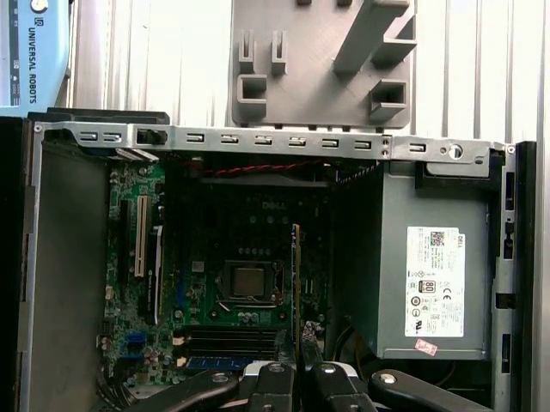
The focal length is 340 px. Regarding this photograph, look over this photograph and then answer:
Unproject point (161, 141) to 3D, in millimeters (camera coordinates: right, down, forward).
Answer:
(-72, -45, 218)

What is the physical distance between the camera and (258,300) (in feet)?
1.21

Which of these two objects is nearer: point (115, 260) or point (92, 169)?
point (92, 169)

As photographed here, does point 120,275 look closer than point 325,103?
Yes

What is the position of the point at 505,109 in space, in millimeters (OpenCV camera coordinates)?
(276, -121, 401)

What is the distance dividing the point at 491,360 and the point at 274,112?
30.5cm

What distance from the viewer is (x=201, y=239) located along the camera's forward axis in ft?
1.22

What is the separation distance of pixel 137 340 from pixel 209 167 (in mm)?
232

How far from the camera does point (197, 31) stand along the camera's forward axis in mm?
390

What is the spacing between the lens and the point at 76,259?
317mm

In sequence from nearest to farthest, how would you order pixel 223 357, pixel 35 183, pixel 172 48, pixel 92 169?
1. pixel 35 183
2. pixel 92 169
3. pixel 223 357
4. pixel 172 48

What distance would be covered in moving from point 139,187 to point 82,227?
72mm

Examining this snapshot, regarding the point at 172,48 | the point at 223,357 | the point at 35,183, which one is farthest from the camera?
the point at 172,48

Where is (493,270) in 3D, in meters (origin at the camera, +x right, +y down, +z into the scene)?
(0.155, 0.042, 0.237)

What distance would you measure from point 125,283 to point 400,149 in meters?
0.31

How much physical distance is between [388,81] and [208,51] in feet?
0.67

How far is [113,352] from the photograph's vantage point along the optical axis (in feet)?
1.19

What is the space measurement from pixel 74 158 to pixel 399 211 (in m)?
0.28

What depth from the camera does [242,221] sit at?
1.230 feet

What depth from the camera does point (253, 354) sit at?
14.08 inches

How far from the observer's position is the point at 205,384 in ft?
0.34

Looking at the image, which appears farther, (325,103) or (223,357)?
(325,103)

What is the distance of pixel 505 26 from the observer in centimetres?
40.5
